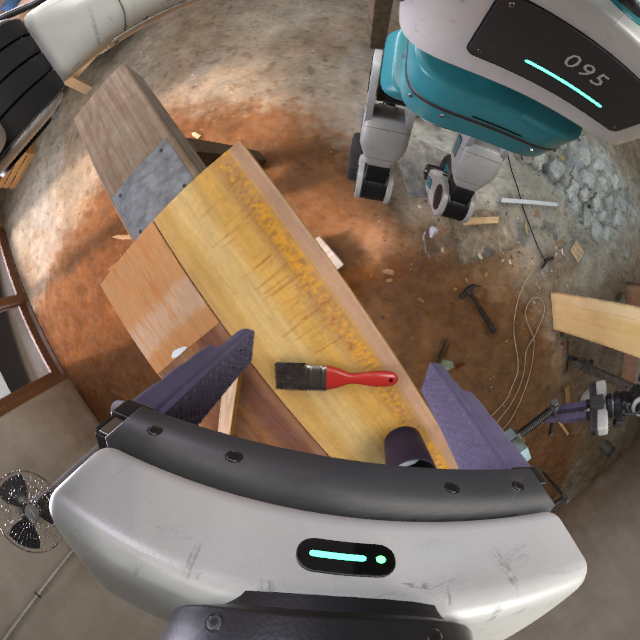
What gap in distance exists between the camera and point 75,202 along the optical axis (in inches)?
50.55

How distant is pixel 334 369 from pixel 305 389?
6.6cm

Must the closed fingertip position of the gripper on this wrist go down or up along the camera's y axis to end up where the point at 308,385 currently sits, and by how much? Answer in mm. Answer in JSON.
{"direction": "down", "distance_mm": 87}

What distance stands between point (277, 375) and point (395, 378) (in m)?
0.21

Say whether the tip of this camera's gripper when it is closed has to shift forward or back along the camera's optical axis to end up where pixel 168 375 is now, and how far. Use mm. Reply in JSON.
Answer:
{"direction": "back", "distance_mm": 88}

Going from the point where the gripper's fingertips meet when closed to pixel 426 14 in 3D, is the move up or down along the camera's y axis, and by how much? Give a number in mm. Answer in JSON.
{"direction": "up", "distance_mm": 295}

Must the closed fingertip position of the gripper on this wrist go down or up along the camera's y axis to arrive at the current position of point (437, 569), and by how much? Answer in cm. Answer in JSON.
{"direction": "down", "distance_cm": 1.8}

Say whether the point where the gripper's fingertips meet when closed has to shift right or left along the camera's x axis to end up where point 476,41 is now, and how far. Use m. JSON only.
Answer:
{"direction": "right", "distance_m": 0.121}

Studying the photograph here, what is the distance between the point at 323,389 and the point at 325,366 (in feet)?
0.15

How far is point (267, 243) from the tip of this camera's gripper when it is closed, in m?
0.33

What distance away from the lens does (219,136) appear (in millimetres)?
1158

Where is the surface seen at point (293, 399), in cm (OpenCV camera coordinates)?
(-5.1, 15.2, 54.0)

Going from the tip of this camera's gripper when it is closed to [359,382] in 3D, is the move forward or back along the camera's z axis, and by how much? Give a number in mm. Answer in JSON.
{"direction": "forward", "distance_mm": 300}

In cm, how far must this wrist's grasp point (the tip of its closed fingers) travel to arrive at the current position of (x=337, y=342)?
30.1

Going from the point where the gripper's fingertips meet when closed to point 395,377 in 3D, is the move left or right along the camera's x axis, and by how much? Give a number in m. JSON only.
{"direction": "right", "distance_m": 0.120}

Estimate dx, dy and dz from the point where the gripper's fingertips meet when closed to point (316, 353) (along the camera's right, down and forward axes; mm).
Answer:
(-21, 29, 308)

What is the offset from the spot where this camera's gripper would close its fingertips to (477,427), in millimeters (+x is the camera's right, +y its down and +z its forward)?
(59, 20, -90)

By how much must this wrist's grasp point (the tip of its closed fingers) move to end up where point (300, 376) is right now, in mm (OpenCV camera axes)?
(-50, 71, 305)

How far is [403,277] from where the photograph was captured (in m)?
1.25

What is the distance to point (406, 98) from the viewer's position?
32.9 centimetres
